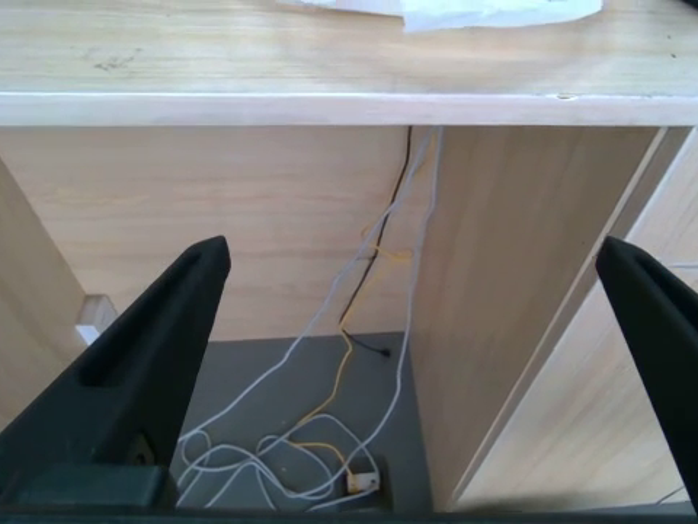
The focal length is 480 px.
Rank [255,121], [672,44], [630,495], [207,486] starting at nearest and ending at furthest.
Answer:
[255,121]
[672,44]
[630,495]
[207,486]

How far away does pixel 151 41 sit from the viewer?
0.291m

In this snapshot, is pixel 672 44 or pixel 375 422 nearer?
pixel 672 44

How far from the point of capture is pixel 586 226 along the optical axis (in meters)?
0.386

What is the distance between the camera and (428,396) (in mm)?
1022

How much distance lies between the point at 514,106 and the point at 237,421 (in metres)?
1.036

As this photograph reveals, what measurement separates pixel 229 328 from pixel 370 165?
58.3cm

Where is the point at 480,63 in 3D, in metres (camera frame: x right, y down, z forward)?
(0.074, -0.111, 0.266)

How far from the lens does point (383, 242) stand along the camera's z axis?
1.006m

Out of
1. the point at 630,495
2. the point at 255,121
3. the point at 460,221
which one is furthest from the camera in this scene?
the point at 630,495

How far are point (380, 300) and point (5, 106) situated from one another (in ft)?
3.126

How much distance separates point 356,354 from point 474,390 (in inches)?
21.27

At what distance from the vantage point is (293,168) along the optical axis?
0.875 meters

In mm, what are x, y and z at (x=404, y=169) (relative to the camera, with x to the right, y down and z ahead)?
(104, -167, 872)

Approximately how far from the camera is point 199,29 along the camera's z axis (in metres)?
0.304

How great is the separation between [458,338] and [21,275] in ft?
2.512

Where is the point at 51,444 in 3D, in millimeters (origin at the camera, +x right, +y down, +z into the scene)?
(-43, 26, 72)

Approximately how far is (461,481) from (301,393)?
47.8cm

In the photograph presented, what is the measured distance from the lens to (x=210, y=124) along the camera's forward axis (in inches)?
9.77

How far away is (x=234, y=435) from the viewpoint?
3.591 ft

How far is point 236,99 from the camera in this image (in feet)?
0.795

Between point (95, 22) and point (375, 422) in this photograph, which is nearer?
point (95, 22)

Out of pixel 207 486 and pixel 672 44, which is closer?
pixel 672 44
